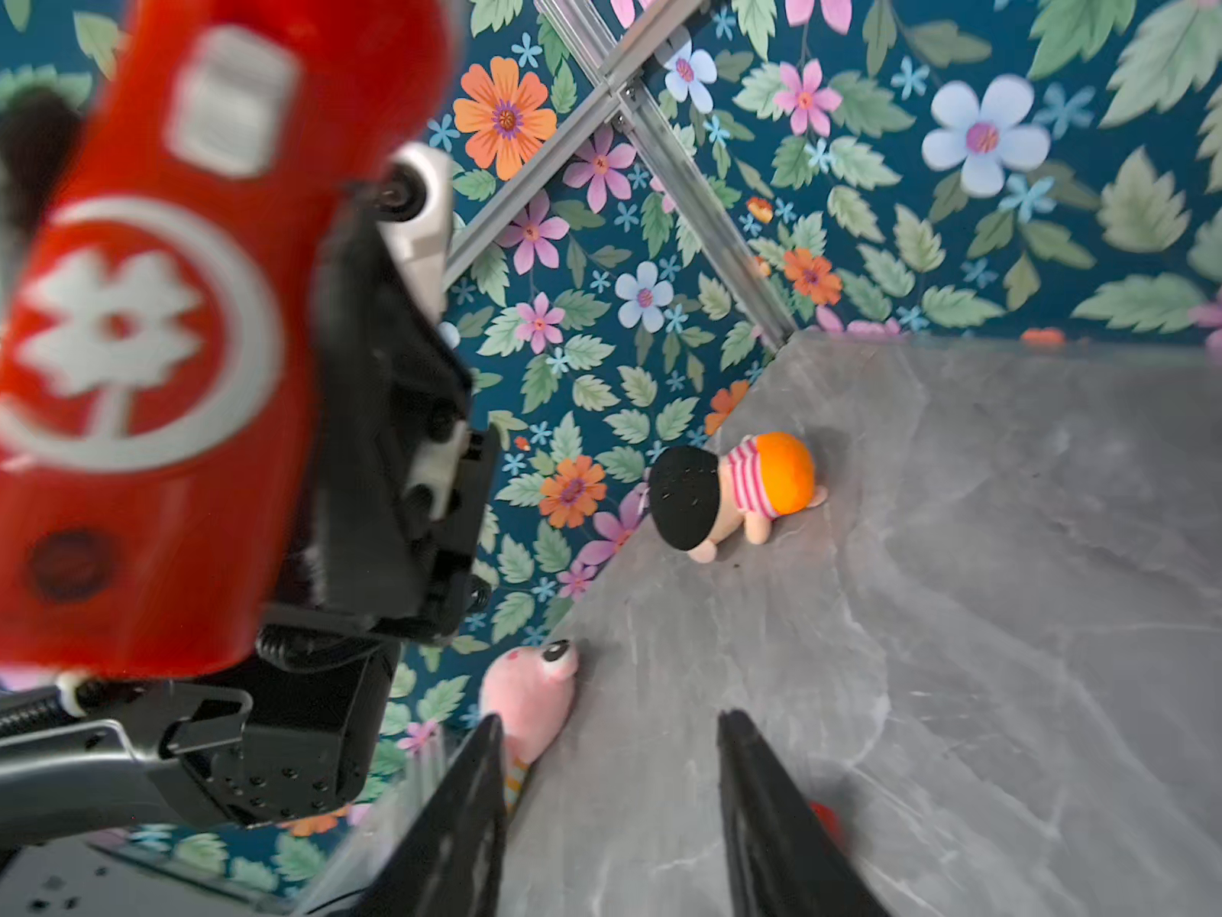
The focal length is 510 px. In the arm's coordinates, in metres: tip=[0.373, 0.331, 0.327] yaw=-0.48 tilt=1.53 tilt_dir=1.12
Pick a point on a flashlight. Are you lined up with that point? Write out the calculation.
Flashlight: at (144, 356)
Spot straight below the gripper: (601, 739)
Error right in the picture ≈ -0.001 m
Error up in the picture ≈ 0.003 m
Picture right, in the arm's axes = (cos(yaw), sin(yaw)) = (cos(-0.48), sin(-0.48)) = (0.887, -0.462)
Picture up, in the arm's axes = (-sin(yaw), cos(yaw)) = (0.462, 0.887)
Move = error right * picture right + error up * picture up = -0.001 * (0.887, -0.462) + 0.003 * (0.462, 0.887) = (0.000, 0.003) m
New position = tip + move = (0.373, 0.331) + (0.000, 0.003) = (0.373, 0.334) m
Distance to move = sqrt(0.000^2 + 0.003^2) = 0.003 m
Lined up (within 0.02 m)? 0.003 < 0.02, so yes
